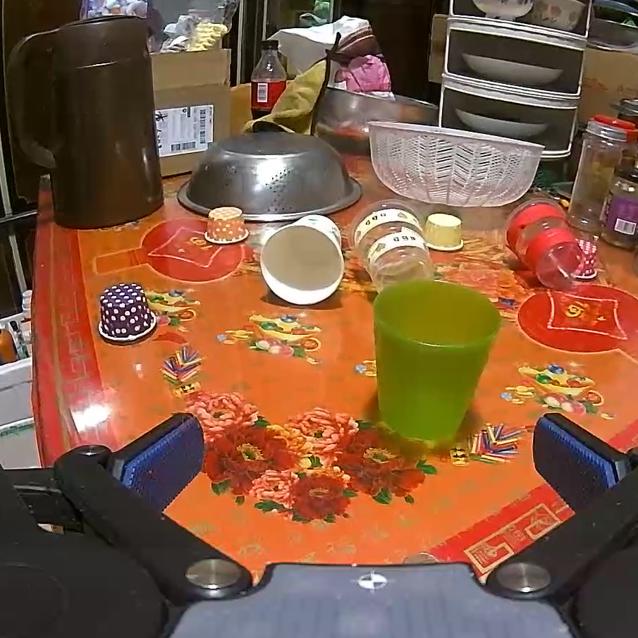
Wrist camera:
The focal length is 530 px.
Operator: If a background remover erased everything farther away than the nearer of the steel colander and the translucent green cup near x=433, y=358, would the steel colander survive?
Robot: no
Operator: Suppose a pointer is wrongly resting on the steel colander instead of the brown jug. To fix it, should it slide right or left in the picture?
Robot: left
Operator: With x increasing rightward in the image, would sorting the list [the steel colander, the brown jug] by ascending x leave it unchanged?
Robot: no
